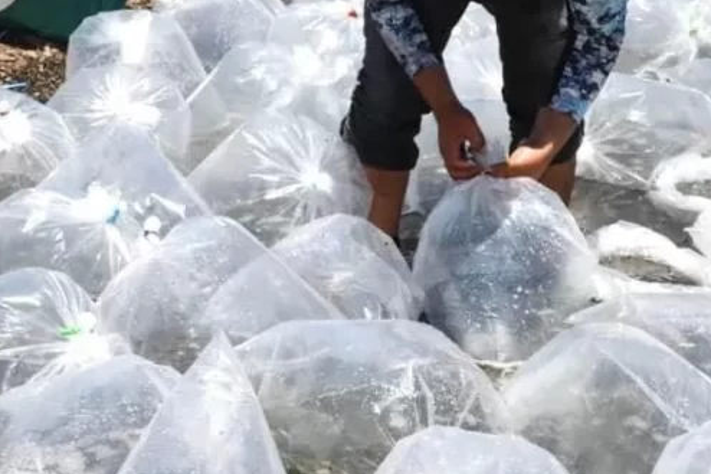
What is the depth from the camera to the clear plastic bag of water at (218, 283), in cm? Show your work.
Edges: (96, 300), (340, 315)
Real size across the view: about 36.9 cm
Size in the image = sqrt((340 - 96)^2 + (315 - 300)^2) = 244 px
Focal length: about 1650 px
Depth = focal length * real size / size in the image = 1650 * 36.9 / 244 = 249.5 cm
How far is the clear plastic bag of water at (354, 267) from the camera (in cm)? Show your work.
Edges: (307, 223), (416, 320)
Real size across the view: about 23.7 cm
Size in the image = sqrt((416 - 307)^2 + (320 - 223)^2) = 146 px
Depth = focal length * real size / size in the image = 1650 * 23.7 / 146 = 267.8 cm
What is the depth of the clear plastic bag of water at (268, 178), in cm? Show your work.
Edges: (188, 180), (364, 180)
Real size across the view: about 32.5 cm
Size in the image = 364 - 188 = 176 px
Depth = focal length * real size / size in the image = 1650 * 32.5 / 176 = 304.7 cm
